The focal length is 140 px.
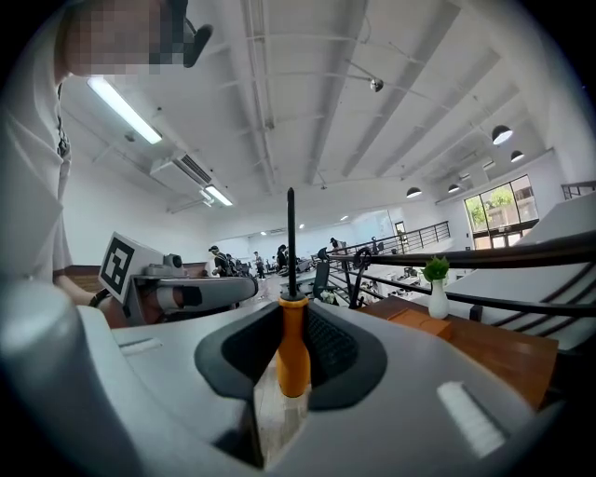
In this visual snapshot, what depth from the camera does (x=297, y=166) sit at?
12.858ft

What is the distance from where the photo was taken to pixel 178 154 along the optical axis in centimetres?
158.7

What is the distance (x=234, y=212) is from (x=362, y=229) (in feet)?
16.911

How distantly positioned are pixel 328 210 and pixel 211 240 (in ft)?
14.750

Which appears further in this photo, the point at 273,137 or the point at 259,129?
the point at 273,137

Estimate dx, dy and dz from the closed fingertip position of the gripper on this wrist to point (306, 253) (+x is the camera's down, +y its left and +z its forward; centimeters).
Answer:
(69.7, -49.3, 543.4)

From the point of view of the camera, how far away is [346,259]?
5.956 ft

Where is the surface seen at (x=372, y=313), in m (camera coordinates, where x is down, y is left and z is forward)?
(0.482, -0.481, 0.737)

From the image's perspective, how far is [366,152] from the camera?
140.71 inches

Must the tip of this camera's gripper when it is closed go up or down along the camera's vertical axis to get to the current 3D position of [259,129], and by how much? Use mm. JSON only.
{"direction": "up", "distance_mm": 1937}

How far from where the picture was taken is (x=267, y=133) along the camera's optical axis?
7.625 feet

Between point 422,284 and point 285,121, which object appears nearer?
point 285,121

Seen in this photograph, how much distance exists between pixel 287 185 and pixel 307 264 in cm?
300.1

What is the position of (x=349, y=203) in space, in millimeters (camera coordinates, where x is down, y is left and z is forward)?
(-1161, -2039, 4970)

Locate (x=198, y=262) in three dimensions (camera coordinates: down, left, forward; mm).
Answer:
(907, 3169, 4129)

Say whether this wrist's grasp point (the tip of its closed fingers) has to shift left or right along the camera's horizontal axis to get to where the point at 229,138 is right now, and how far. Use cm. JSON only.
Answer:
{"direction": "left", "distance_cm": 123.3}

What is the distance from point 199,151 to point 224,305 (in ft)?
10.840

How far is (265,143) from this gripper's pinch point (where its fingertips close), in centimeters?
304.9

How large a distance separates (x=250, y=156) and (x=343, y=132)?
2.283m

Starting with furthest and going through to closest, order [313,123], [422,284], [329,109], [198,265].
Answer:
[422,284] > [198,265] > [313,123] > [329,109]

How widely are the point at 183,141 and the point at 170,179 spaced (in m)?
0.744

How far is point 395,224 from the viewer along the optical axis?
5425 millimetres

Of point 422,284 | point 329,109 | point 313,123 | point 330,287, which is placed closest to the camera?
point 330,287

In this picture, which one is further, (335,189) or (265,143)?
(335,189)

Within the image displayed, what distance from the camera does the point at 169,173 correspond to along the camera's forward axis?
1789mm

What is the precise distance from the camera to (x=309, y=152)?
340.1cm

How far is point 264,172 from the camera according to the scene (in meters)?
3.741
